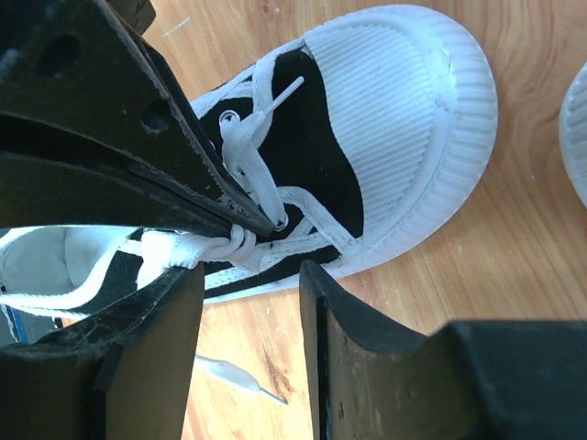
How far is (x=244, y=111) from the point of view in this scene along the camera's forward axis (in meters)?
0.15

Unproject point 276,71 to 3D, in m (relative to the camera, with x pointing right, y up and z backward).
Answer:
(-0.007, 0.056, -0.147)

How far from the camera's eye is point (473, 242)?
0.16 metres

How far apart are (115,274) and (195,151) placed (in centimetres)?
9.5

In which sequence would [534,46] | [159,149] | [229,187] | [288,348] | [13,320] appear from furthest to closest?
[13,320]
[288,348]
[534,46]
[229,187]
[159,149]

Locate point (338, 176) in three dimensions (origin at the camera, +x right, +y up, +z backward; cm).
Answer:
(1.6, 1.6, -14.3)

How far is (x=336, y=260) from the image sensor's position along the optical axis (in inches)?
5.94

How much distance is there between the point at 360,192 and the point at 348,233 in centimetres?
1.6

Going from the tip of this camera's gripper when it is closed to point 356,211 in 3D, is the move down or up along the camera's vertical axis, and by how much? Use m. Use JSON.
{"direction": "up", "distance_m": 0.020}

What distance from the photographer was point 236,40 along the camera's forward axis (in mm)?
205

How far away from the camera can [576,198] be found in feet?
0.47

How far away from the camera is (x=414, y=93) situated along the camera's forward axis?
0.415ft

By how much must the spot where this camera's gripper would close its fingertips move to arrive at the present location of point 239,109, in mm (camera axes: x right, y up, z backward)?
(-4, 60, -2)

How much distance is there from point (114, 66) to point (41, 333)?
0.36 m

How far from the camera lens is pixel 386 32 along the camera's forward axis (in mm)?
130

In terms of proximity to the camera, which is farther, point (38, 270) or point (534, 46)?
point (38, 270)

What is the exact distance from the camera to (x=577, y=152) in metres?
0.12

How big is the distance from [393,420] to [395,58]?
0.371ft

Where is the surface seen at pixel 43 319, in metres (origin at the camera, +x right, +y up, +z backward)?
(-0.221, -0.088, -0.332)

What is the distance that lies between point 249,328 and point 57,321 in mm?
206

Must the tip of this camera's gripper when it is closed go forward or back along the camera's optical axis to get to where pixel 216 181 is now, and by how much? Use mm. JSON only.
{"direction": "back", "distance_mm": 34}

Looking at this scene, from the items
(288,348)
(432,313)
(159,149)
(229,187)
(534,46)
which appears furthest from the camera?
(288,348)

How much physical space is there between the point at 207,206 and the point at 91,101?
0.185 feet

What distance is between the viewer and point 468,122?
12.4 centimetres

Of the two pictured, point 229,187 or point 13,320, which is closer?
point 229,187

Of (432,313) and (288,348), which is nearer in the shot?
(432,313)

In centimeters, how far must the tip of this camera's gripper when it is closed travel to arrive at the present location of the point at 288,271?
1.8
